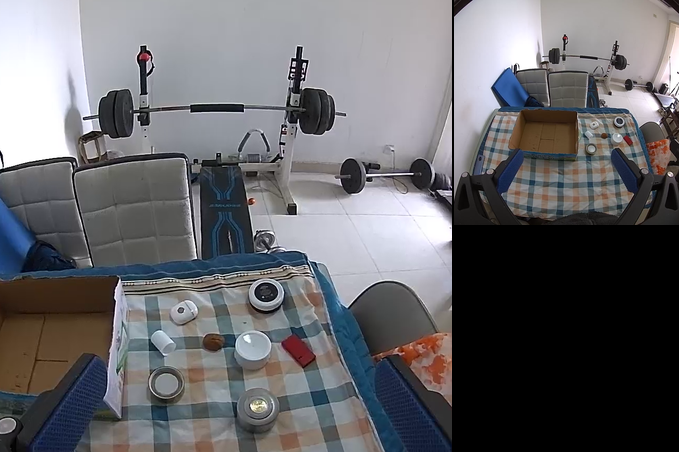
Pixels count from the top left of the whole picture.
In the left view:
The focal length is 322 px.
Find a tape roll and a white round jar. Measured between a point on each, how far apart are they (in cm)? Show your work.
Tape roll: at (166, 383), depth ≈ 51.6 cm
White round jar: at (252, 350), depth ≈ 55.9 cm
Gap in the image plane ≈ 15.7 cm
Depth gap = 55.9 - 51.6 = 4.3 cm
Distance = √(gap in the image plane² + depth gap²) = √(15.7² + 4.3²) = 16.3 cm
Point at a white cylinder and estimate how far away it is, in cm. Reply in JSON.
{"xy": [162, 342], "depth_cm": 57.0}
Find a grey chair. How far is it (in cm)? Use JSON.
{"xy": [391, 314], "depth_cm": 59.3}
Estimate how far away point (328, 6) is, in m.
1.593
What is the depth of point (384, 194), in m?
2.427
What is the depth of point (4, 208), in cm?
92.0
